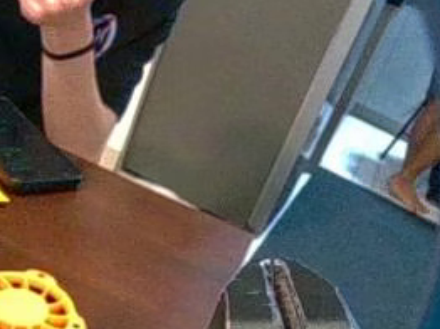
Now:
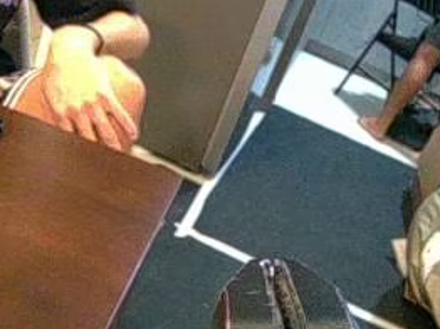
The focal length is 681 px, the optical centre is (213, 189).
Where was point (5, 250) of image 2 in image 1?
[86, 302]
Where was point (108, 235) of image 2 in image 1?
[183, 291]
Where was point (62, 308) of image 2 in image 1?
out of view
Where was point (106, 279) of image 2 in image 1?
out of view
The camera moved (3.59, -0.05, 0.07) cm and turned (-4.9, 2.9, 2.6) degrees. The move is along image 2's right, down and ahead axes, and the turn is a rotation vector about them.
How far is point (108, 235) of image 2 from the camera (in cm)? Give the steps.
Match in image 1: (183, 291)
Lens distortion: small
With the camera's turn undone = (183, 291) rotated by (4.9, -2.9, -2.6) degrees = (152, 234)
Parallax in x = 152 − 108 = 44 px
Pixels from centre = 152 − 213 = -61 px
Depth = (focal length × move right − pixels from centre × move ahead) ÷ parallax = (681 × 3.59 − (-61) × 0.07) ÷ 44 = (2444.79 − (-4.27)) ÷ 44 = 2449.06 ÷ 44 = 55.7 cm
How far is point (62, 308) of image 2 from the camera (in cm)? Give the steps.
Match in image 1: out of view, so can't triangulate
Depth ≈ 46.9 cm
